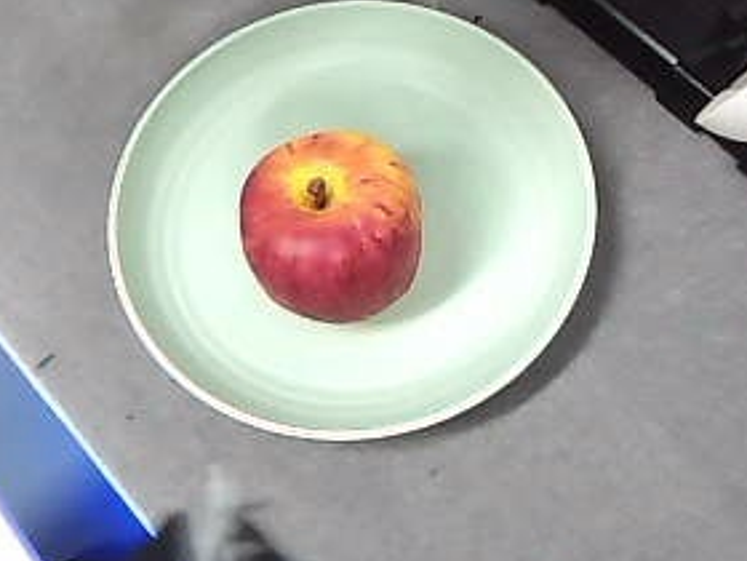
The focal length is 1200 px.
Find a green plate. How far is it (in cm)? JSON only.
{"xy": [398, 73], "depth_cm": 53.1}
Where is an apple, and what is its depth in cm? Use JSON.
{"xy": [329, 209], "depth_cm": 44.9}
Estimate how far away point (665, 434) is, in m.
0.47
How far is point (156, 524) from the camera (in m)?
0.48
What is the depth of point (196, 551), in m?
0.12
